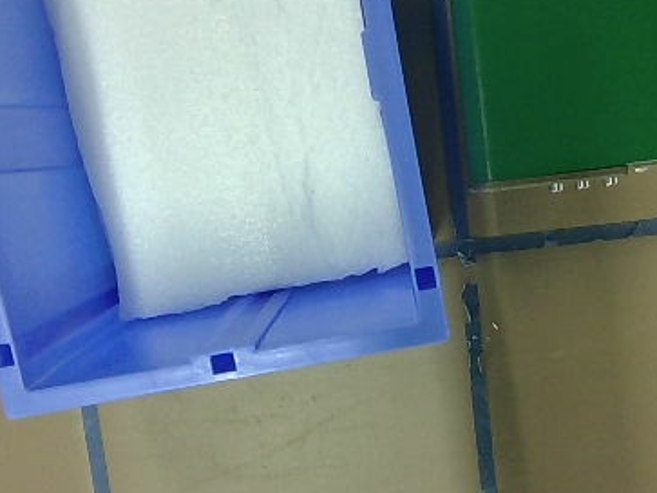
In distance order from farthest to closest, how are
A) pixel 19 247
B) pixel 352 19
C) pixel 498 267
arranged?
pixel 498 267 > pixel 352 19 > pixel 19 247

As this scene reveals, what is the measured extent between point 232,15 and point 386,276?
0.166 metres

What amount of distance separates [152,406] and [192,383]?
165mm

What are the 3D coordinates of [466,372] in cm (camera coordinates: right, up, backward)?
(8.4, -7.7, -51.1)

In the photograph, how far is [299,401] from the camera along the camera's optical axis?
1.714ft

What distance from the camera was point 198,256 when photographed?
1.572ft

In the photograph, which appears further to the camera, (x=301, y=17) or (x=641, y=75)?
(x=301, y=17)

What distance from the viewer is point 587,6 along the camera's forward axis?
40.7cm

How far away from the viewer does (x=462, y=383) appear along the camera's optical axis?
51.2cm

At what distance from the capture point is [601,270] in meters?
0.496

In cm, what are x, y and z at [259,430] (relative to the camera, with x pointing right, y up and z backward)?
(-4.2, -11.4, -52.7)

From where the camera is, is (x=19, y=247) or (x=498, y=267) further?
(x=498, y=267)

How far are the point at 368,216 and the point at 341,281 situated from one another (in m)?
0.042

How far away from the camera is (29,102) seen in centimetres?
43.9

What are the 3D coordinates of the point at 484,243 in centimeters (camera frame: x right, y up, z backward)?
(9.4, 0.2, -50.0)

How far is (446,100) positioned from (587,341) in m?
0.170

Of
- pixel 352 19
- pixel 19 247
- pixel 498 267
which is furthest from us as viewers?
pixel 498 267

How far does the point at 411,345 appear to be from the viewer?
367mm

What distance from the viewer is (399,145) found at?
0.360 m

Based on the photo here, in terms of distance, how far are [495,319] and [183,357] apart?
203 millimetres

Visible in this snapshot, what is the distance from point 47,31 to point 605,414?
39.4 centimetres

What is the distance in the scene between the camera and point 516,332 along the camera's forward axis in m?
0.505

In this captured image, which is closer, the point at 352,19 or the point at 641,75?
the point at 641,75
